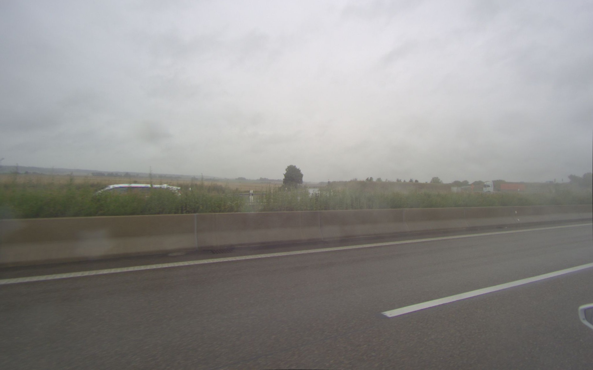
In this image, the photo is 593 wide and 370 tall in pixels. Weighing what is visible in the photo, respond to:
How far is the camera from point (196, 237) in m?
7.26

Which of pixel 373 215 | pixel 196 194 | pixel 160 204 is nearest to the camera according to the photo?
pixel 160 204

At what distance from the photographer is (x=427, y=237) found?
9374mm

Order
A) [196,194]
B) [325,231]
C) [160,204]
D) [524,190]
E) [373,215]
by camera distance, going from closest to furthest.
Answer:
1. [160,204]
2. [196,194]
3. [325,231]
4. [373,215]
5. [524,190]

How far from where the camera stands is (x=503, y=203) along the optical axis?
561 inches

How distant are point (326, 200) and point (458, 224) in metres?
5.87

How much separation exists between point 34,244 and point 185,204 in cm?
294

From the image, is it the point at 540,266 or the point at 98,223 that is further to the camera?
the point at 98,223

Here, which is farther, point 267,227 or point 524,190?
point 524,190

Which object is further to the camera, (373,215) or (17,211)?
(373,215)

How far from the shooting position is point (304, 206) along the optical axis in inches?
370

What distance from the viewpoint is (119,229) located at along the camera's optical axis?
6.57 meters

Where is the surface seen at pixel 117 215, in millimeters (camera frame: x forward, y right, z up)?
(6580, -3932, -601)

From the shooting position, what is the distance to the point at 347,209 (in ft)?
31.3

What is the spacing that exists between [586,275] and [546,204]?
13.3m

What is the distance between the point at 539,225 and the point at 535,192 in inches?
196

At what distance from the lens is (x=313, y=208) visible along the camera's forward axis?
9.41m

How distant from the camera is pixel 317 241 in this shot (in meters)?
8.76

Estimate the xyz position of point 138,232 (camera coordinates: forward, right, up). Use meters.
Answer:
(6.76, -3.57, -0.96)

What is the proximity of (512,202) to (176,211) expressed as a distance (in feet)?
49.4

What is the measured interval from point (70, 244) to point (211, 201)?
120 inches

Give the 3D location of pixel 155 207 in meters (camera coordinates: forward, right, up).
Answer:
(7.21, -3.39, -0.46)

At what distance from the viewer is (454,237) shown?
9316 mm
